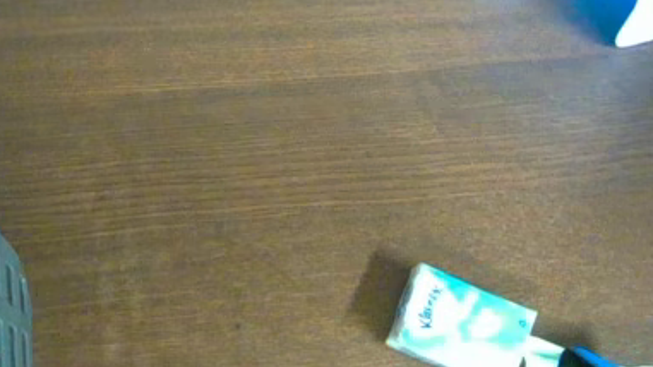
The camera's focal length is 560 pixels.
How far do you reckon the spot at (203, 225) is from the spot at (31, 174)? Answer in centimeters. Round it. Write numbers in words.
=> thirteen centimetres
Checking: how far is the spot at (203, 225) from my camera right now? Answer in centimeters. Round it. Write numbers in words.
=> thirty-seven centimetres
What's the depth to the spot at (398, 86)? Answer in centimeters. Round it. Write numbers in words.
=> forty-three centimetres
How far off is the spot at (432, 59) from whoever took this picture? Answer in centimeters. Round it. Write numbers in words.
=> forty-five centimetres
How far are the spot at (316, 309) and the spot at (175, 91) from each other? Answer in centimeters. Round it. Write numbers in words.
=> nineteen centimetres
